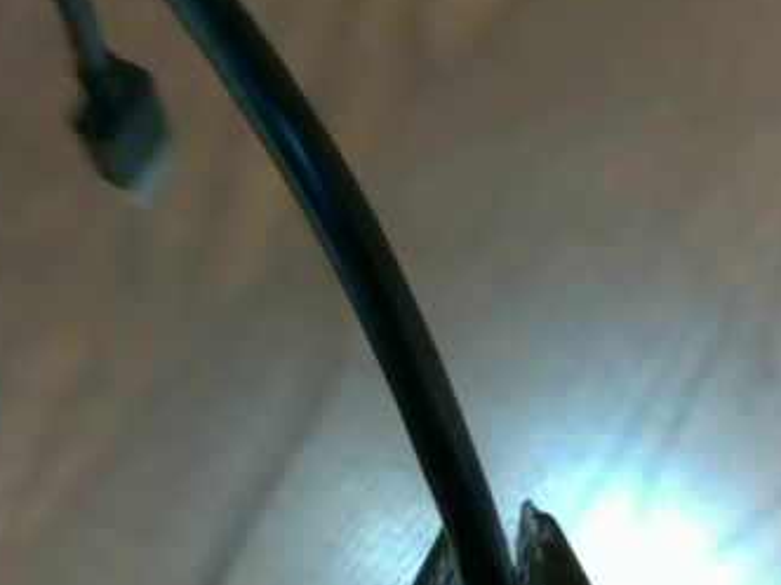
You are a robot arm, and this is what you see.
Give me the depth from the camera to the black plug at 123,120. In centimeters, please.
Roughly 24.4 cm.
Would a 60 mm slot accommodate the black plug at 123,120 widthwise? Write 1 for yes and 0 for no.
1
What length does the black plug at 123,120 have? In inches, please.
1.7 in.
